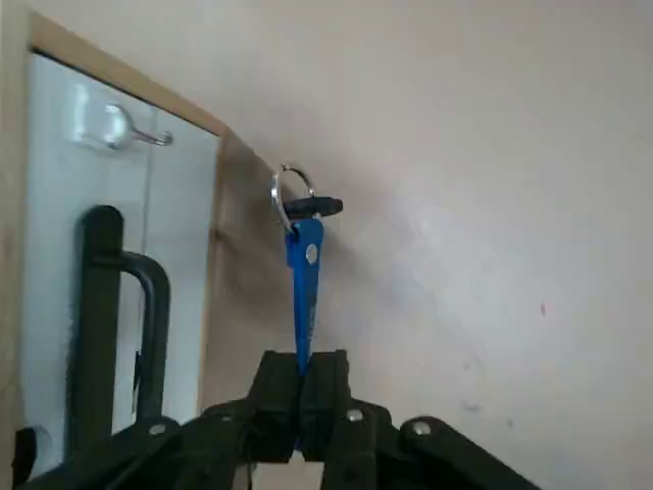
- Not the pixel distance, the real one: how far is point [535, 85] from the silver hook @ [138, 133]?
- About 287 mm.
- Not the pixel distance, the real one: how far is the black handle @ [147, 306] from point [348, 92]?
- About 228 mm.
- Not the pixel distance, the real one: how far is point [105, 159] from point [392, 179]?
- About 210 mm.
